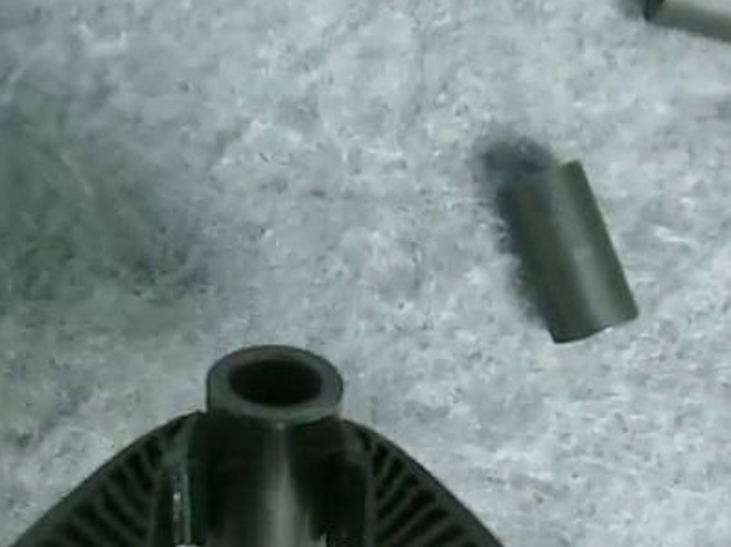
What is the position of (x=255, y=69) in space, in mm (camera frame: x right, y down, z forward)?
(-24, -44, 179)

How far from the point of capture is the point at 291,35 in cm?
18.0

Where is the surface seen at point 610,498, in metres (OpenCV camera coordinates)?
(0.051, 0.047, 0.176)

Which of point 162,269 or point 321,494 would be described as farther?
point 162,269

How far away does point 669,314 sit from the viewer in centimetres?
17.8

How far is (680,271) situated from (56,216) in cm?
13.3

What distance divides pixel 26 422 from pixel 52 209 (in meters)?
0.047

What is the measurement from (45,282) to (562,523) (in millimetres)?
121

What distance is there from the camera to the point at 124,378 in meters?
0.176

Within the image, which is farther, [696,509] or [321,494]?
[696,509]

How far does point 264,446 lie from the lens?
109 millimetres

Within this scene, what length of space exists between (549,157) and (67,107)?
0.105 metres

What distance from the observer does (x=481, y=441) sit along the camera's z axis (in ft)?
0.578

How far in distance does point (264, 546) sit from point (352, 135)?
9.4cm

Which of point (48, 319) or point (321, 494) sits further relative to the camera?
point (48, 319)

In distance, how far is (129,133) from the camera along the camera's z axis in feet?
0.586

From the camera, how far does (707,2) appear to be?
0.549ft

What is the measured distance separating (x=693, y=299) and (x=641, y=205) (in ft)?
0.073

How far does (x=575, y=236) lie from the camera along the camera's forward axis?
0.539 feet

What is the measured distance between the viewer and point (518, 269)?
0.583 feet

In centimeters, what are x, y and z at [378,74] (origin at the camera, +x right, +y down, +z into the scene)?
(0.3, -4.3, 18.0)
